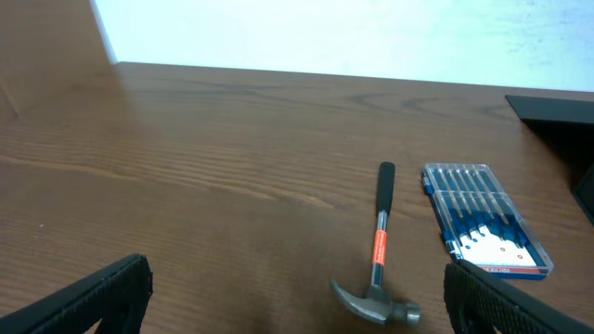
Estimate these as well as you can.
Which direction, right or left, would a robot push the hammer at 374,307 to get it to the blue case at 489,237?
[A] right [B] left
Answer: A
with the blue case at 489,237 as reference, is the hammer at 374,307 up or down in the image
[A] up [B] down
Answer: B
